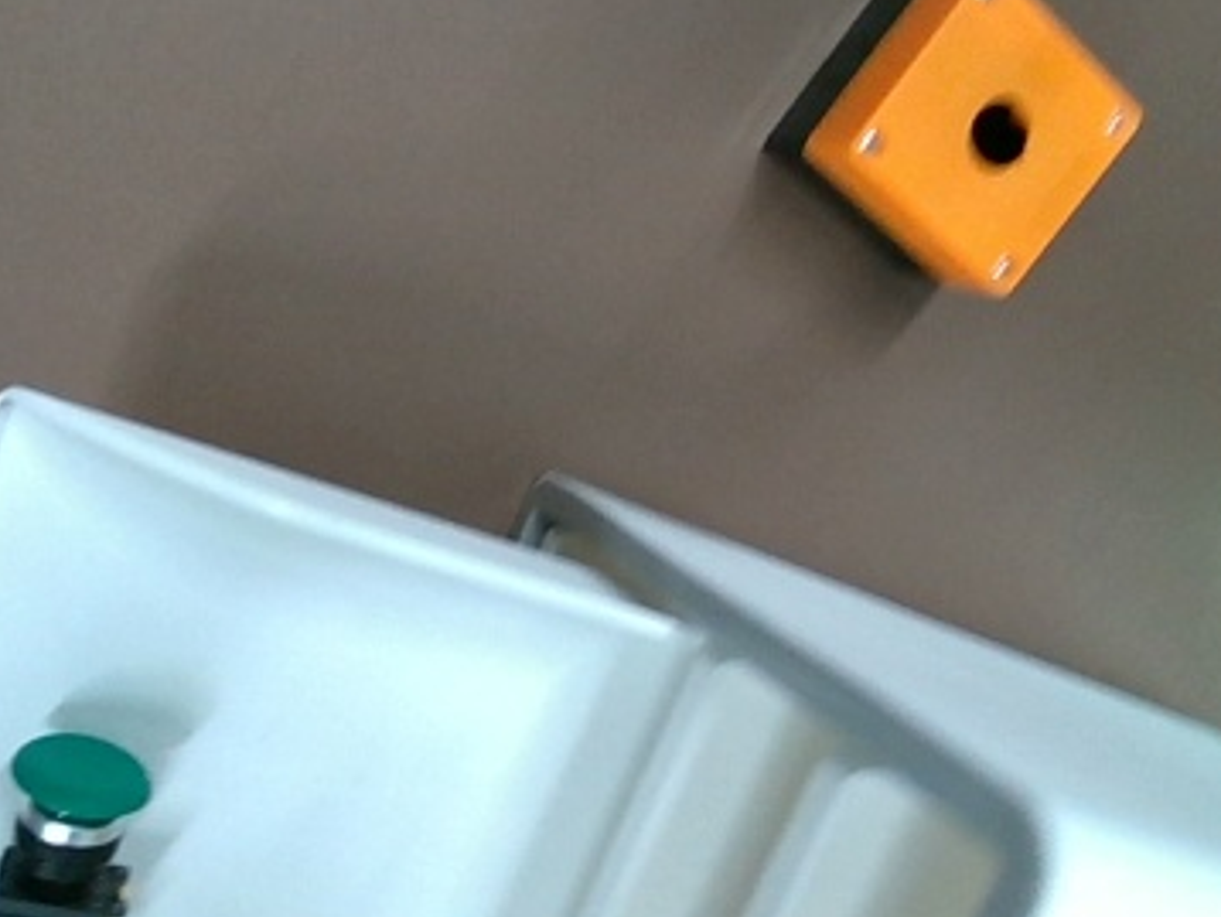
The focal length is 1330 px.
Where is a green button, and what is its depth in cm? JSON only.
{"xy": [86, 782], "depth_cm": 36.1}
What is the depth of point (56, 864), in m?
0.360
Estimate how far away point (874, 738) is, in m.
0.272
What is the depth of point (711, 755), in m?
0.335
